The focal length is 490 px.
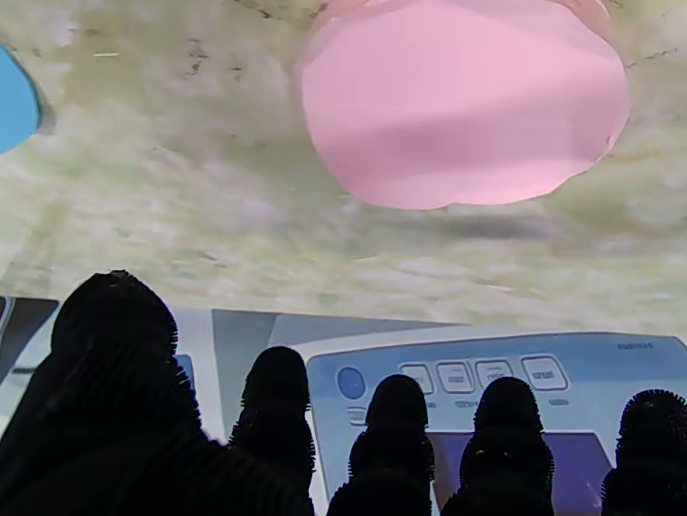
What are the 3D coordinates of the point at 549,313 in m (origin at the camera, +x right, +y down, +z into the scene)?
(0.118, 0.032, 0.275)

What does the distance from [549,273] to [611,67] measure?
12.4cm

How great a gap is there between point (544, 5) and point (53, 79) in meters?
0.154

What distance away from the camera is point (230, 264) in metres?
0.286

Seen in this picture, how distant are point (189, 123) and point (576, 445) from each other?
344mm

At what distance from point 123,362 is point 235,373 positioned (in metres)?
0.414

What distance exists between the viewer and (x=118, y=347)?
7.7cm

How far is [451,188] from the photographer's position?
0.176 meters

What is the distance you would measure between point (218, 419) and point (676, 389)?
1.258 ft

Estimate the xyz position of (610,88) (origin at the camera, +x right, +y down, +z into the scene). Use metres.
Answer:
(0.073, -0.046, 0.133)

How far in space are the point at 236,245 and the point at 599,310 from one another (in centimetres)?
20.0

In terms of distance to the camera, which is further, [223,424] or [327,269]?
[223,424]

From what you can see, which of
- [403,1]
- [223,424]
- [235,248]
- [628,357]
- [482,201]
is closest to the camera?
[403,1]

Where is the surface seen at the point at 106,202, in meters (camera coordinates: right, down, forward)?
(-0.113, -0.026, 0.245)

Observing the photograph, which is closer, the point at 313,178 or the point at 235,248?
the point at 313,178

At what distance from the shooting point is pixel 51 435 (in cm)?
6.4

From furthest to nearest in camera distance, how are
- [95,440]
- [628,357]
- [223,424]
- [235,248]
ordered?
[223,424] > [628,357] > [235,248] > [95,440]

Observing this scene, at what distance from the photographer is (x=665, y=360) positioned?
367 mm

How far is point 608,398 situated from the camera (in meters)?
0.364

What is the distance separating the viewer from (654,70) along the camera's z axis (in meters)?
0.127

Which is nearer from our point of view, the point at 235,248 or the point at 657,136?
the point at 657,136

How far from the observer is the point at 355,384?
0.428 meters

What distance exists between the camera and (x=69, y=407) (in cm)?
6.8
